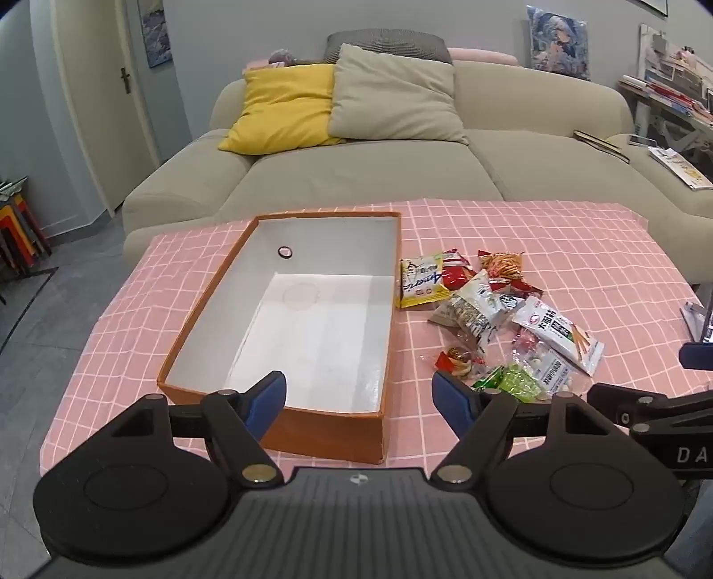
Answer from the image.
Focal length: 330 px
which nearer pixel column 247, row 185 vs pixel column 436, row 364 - pixel column 436, row 364
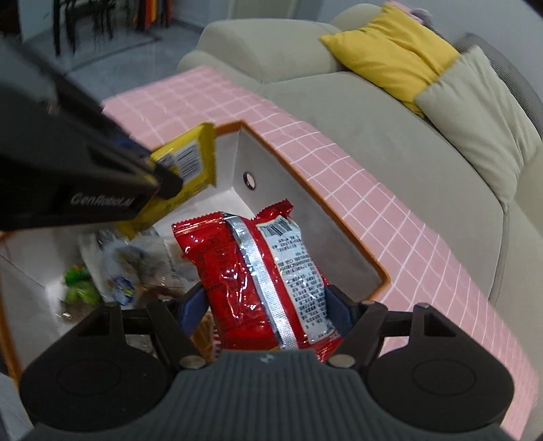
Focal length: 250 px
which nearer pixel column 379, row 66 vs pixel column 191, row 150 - pixel column 191, row 150
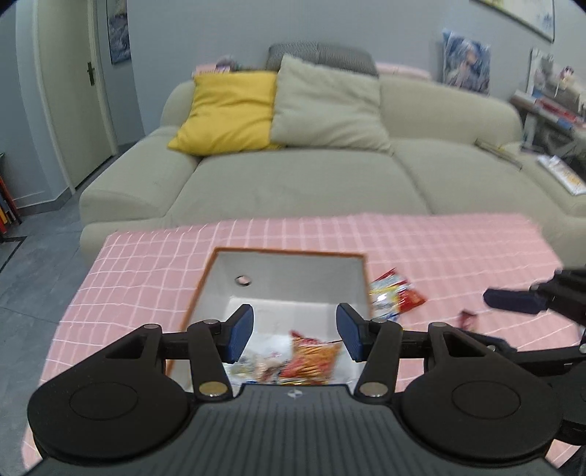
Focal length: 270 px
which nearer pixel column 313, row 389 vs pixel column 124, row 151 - pixel column 313, row 389
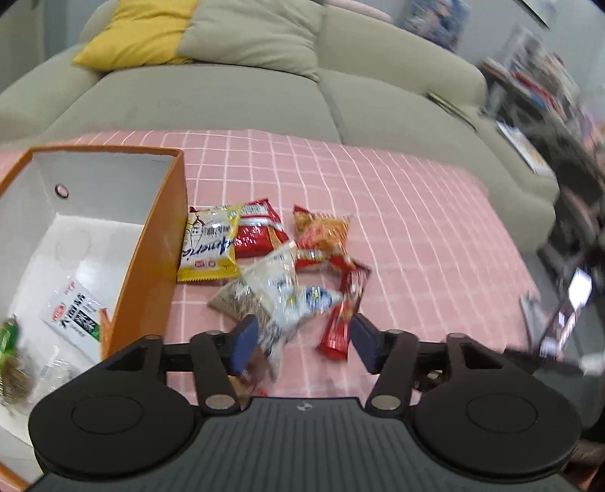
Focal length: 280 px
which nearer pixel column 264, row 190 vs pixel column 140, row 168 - pixel column 140, row 168
